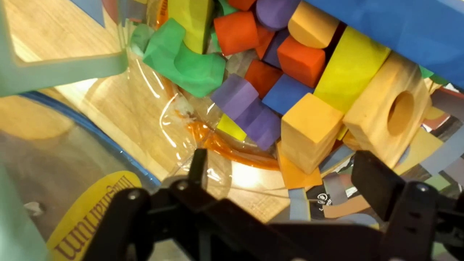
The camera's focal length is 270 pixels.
(1) If an object sitting exactly at the photo's centre swapped places with the plain tan block @ 311,120, which way would the plain tan block @ 311,120 move, right or left?
Solution: left
(2) Would the centre of the photo get closer to the long blue block @ 414,25 if the long blue block @ 414,25 were nudged slightly leftward?
Solution: yes
(3) Scanning sideways across the image, starting from which edge, right or left, would the plain tan block @ 311,120 turn up later?
Solution: left
(4) Suppose someone exchanges the positions of the long blue block @ 414,25 and the purple block @ 236,94; where would the purple block @ 236,94 sit relative to the long blue block @ 414,25 in the photo, left or right?
Solution: right
(5) A robot ignoring depth compares the image sizes of the long blue block @ 414,25 and the green block @ 194,70. Would it overestimate or underestimate the true size of the long blue block @ 414,25 relative to the green block @ 194,70?
Solution: overestimate
